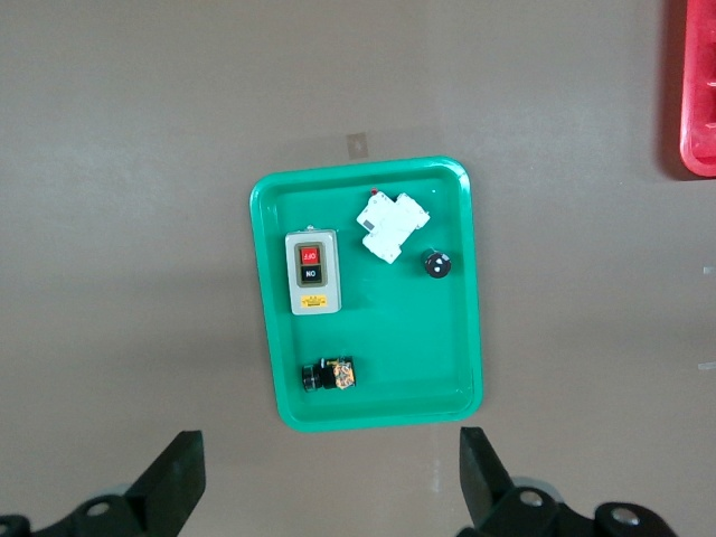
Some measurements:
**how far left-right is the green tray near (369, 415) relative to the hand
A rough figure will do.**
20 mm to the right

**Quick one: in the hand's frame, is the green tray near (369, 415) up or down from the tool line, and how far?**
159 mm down

